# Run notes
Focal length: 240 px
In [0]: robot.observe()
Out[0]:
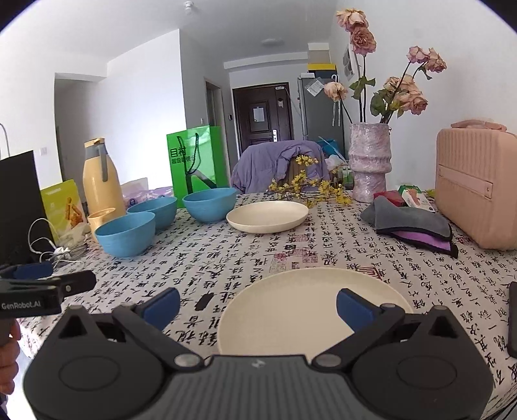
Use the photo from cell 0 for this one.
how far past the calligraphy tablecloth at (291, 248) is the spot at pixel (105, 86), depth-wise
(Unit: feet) About 7 ft.
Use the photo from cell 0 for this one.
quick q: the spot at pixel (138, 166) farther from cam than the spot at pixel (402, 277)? Yes.
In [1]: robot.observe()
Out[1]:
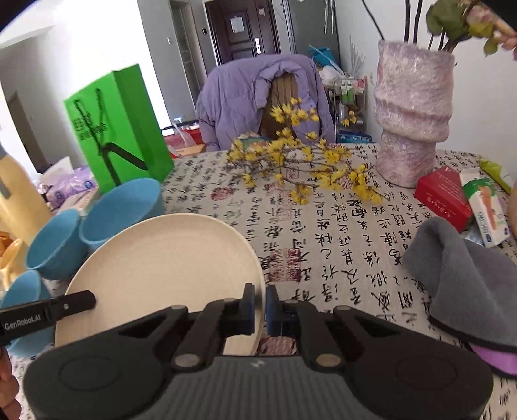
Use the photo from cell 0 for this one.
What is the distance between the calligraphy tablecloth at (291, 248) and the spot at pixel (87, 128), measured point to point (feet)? About 14 ft.
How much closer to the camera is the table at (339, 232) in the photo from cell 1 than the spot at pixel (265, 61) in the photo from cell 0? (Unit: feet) 11 ft.
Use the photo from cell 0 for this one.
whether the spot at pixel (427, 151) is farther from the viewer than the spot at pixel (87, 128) No.
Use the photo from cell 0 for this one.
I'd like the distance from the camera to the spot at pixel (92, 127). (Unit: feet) About 9 ft.
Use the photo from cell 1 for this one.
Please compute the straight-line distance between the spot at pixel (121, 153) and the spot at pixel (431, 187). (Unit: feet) About 2 ft.
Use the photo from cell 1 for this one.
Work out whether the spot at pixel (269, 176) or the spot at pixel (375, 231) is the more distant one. The spot at pixel (269, 176).
